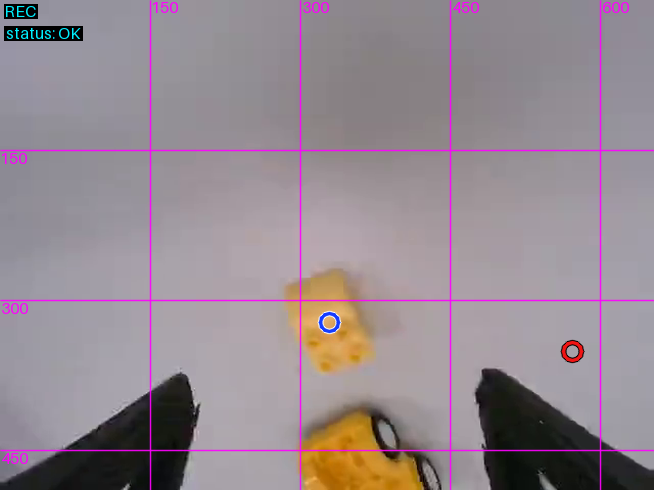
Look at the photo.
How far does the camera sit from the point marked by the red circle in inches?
9.0 inches
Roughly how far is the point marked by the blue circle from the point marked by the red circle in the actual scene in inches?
5.7 inches
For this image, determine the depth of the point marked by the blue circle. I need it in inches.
7.9 inches
